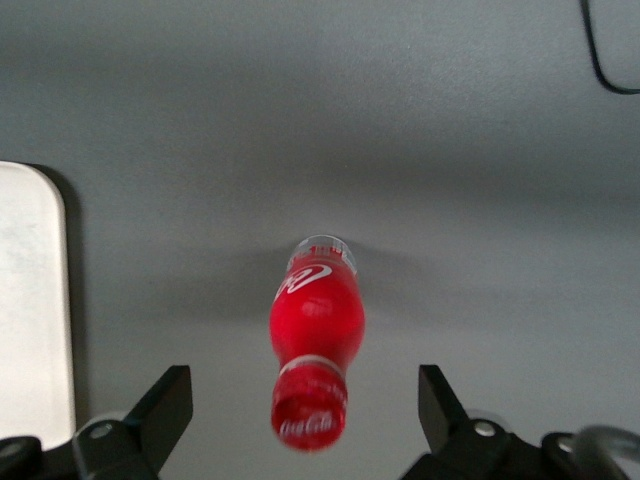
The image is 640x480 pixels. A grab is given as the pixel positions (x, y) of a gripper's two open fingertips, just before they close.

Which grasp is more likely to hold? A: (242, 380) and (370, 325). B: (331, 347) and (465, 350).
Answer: A

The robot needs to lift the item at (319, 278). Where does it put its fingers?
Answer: [[252, 345], [375, 351]]

